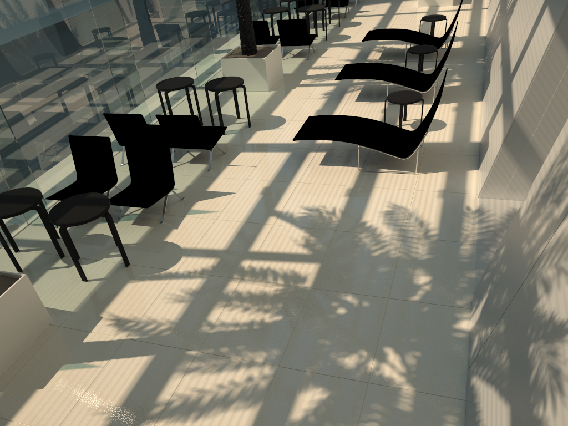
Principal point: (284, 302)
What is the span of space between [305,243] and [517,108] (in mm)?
2821

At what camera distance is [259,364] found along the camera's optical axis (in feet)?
14.7

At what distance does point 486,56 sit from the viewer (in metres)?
10.2

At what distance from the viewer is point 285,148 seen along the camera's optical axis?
7.94 meters

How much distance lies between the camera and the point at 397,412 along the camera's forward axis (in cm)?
392

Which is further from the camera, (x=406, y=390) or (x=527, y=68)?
(x=527, y=68)

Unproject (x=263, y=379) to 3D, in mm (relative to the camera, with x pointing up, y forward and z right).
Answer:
(-685, 4321, -186)

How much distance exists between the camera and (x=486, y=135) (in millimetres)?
7065

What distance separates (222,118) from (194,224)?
9.74 ft

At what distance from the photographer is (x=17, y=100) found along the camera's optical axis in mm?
6406

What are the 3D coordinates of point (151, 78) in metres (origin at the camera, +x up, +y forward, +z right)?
(4.22, 9.10, -2.49)

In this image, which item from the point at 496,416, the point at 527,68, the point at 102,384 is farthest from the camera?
the point at 527,68

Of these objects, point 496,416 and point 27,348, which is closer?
point 496,416

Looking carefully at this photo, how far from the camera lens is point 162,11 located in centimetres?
913

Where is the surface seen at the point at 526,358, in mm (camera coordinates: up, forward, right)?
(-336, 2950, 1481)

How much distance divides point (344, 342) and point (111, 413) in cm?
219

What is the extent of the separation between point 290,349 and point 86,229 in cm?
372

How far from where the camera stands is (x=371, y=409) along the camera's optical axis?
3975 mm

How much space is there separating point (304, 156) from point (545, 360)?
18.9ft

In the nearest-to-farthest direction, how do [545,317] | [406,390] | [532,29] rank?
[545,317] < [406,390] < [532,29]

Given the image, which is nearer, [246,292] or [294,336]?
[294,336]

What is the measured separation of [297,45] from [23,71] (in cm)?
708

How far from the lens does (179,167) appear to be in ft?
25.6
